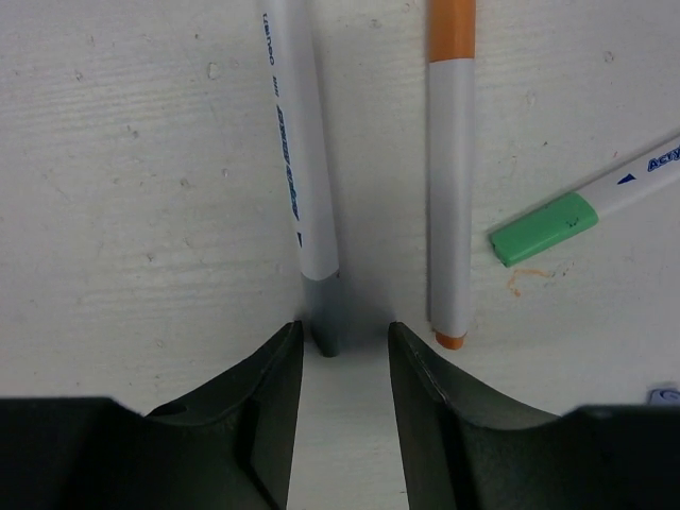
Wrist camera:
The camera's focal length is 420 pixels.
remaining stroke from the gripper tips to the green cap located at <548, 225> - 0.013 m.
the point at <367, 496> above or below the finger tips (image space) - Below.
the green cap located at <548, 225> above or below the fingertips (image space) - Above.
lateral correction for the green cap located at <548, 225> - 0.066 m to the right.
